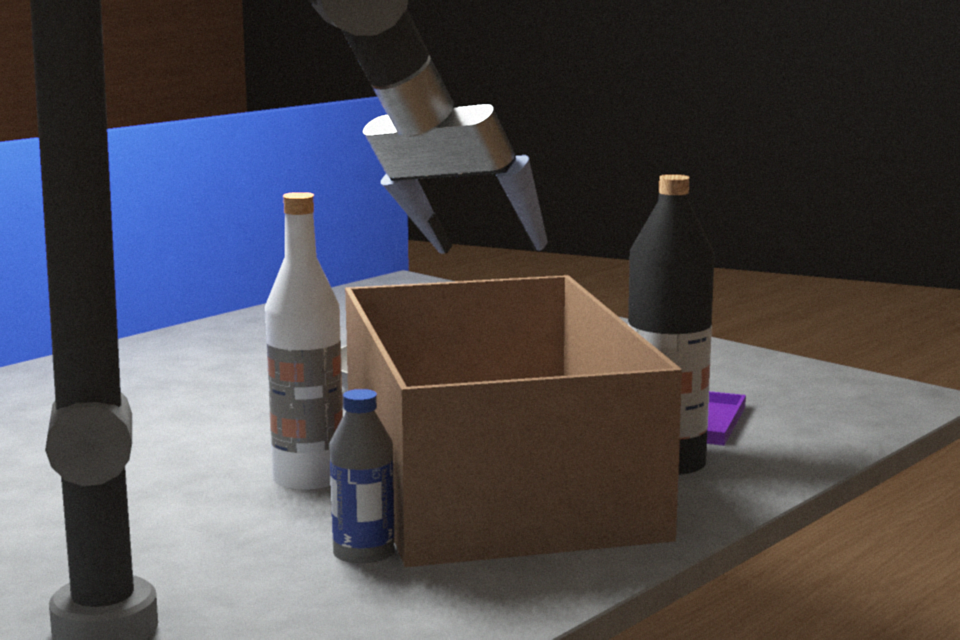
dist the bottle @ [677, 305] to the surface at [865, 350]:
2.8m.
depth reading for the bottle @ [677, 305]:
1.5m.
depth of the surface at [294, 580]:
1.3m.
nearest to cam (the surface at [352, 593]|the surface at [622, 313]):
The surface at [352, 593].
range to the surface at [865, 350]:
4.1m.
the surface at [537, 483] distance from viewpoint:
1.3m.
